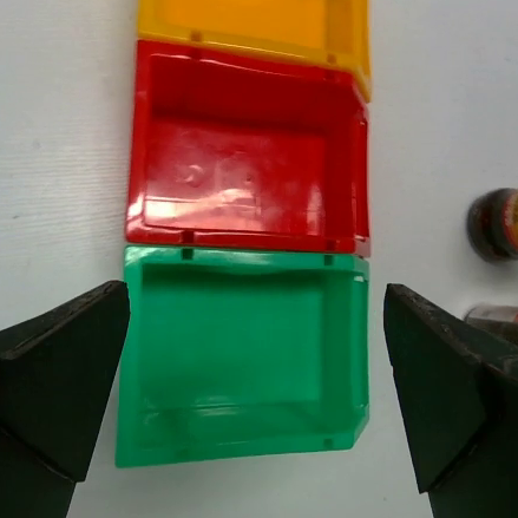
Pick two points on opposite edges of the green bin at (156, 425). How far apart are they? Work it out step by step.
True size ≈ 11.8 cm
Opposite edges: (241, 455), (247, 251)
Size in the image = √((247 - 241)² + (455 - 251)²) = 204 px
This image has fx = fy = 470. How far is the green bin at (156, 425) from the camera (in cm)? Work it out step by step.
Depth = focal length × true size / size in the image = 470 × 11.8 / 204 = 27.2 cm
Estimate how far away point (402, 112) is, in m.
0.413
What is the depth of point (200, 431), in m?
0.283
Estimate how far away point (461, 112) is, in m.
0.433
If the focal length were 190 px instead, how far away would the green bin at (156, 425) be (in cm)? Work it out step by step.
Depth = focal length × true size / size in the image = 190 × 11.8 / 204 = 11.0 cm
